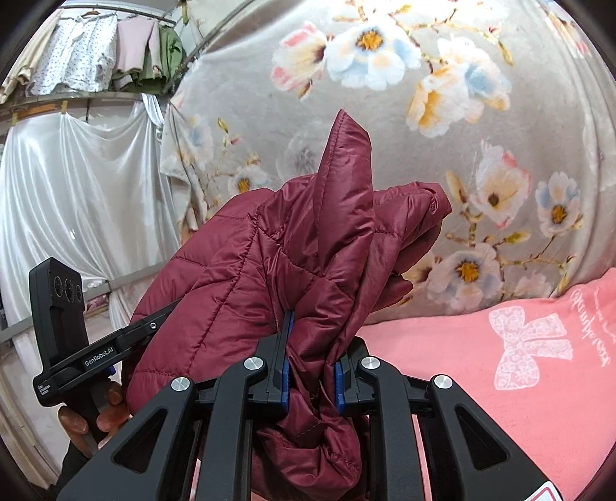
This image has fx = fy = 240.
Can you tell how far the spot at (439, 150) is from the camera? It's about 41.5 centimetres away.
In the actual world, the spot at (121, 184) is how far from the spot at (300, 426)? Estimated: 91.8 centimetres.
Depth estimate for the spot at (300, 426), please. Around 7.4 centimetres.
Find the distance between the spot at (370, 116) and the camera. I'd say 43.6 centimetres.
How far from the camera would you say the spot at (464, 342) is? About 46.8 centimetres from the camera.
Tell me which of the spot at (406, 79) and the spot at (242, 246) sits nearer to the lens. The spot at (242, 246) is in front.
